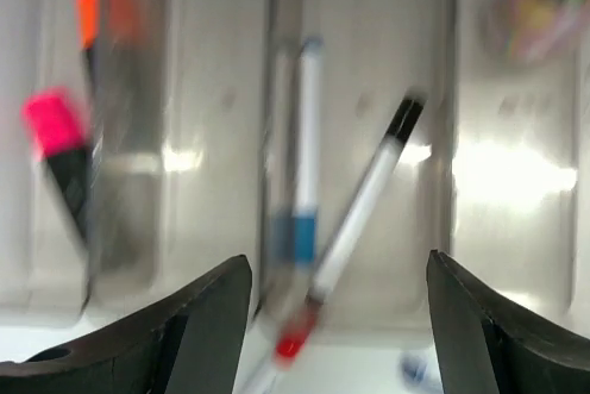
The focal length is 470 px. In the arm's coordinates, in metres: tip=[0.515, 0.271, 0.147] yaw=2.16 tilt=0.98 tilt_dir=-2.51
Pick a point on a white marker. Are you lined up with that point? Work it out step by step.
White marker: at (334, 260)
Where the gripper would land if lowered vertically: (359, 260)
Offset right in the image: about -0.013 m
Offset up in the image: about 0.000 m
Image right, in the arm's axes = (cos(yaw), sin(yaw)) = (cos(2.16), sin(2.16)) = (-0.556, 0.831)
Image up, in the arm's axes = (-sin(yaw), cos(yaw)) = (-0.831, -0.556)
Move = offset right * image right + offset up * image up = -0.013 * (-0.556, 0.831) + 0.000 * (-0.831, -0.556) = (0.007, -0.011) m
Goal = tip + move = (0.515, 0.271) + (0.007, -0.011) = (0.522, 0.260) m
Length of the move = sqrt(0.007^2 + (-0.011)^2) = 0.013 m
Lined up (within 0.02 m)? 0.013 < 0.02, so yes
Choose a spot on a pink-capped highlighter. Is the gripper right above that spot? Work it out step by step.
Pink-capped highlighter: at (51, 119)
Where the gripper would land if lowered vertically: (359, 260)
Offset right in the image: about -0.165 m
Offset up in the image: about 0.078 m
Image right, in the arm's axes = (cos(yaw), sin(yaw)) = (cos(2.16), sin(2.16)) = (-0.556, 0.831)
Image up, in the arm's axes = (-sin(yaw), cos(yaw)) = (-0.831, -0.556)
Move = offset right * image right + offset up * image up = -0.165 * (-0.556, 0.831) + 0.078 * (-0.831, -0.556) = (0.027, -0.180) m
Goal = tip + move = (0.515, 0.271) + (0.027, -0.180) = (0.542, 0.091) m
Length of the move = sqrt(0.027^2 + (-0.180)^2) = 0.182 m
Lined up (within 0.02 m)? 0.182 >= 0.02, so no
